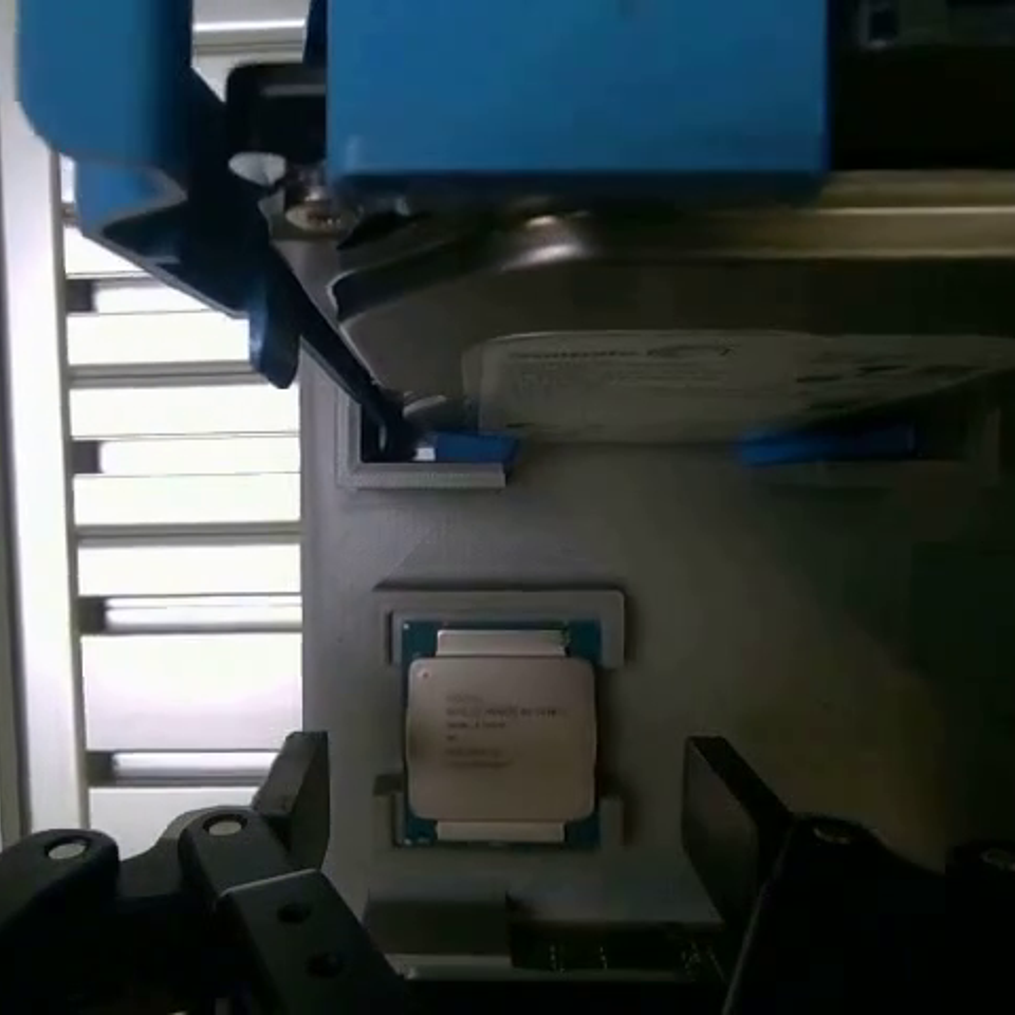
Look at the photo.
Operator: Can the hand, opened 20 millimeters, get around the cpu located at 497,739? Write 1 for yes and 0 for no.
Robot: 0
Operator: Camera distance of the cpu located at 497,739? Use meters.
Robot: about 0.185 meters
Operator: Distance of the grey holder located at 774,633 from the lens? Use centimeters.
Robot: about 19.5 centimeters
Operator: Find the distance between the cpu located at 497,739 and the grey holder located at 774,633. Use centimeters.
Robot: about 7.0 centimeters
